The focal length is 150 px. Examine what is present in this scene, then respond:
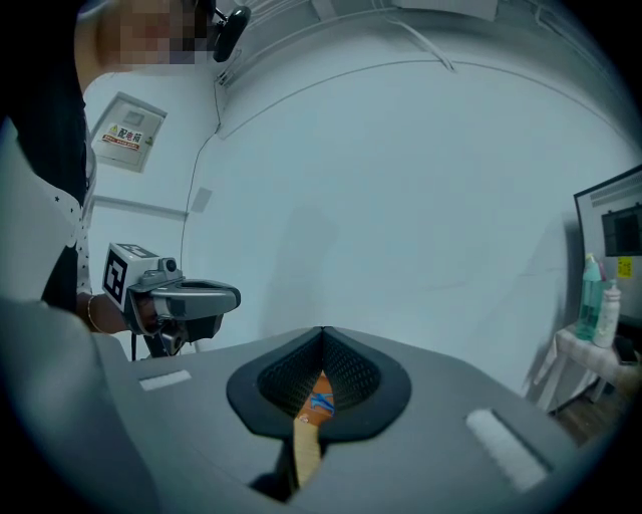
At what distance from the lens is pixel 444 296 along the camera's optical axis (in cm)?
40.6

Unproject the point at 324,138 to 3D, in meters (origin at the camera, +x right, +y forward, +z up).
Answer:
(0.009, 0.593, 0.535)

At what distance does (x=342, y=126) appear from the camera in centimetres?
56.0

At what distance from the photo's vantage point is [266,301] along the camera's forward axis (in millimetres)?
679

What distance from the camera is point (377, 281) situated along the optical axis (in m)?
0.50

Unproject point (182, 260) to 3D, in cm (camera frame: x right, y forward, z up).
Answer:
(-103.4, 88.2, -4.0)

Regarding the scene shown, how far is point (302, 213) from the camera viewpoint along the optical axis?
0.62 meters

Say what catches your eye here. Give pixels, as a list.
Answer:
- orange container [318, 388]

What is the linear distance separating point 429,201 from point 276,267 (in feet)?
2.16

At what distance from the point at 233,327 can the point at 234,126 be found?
1482 millimetres

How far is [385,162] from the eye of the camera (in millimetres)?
491

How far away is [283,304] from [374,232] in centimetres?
48.3

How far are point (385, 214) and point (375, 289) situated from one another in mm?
262

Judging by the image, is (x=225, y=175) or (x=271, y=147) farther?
(x=225, y=175)

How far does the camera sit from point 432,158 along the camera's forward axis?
42.1 centimetres

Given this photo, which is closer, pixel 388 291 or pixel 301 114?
pixel 388 291

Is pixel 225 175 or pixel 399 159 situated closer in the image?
pixel 399 159

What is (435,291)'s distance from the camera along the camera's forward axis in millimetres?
420
